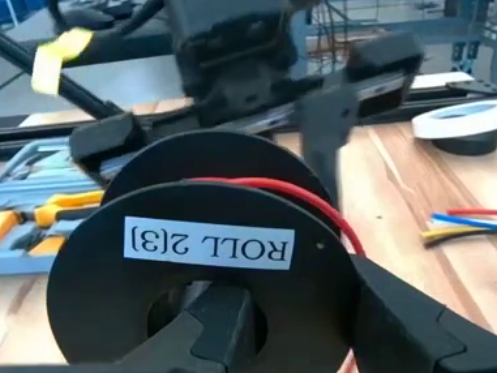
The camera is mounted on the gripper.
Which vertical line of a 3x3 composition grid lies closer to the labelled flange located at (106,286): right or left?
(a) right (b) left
b
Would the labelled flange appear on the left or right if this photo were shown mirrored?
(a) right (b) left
a
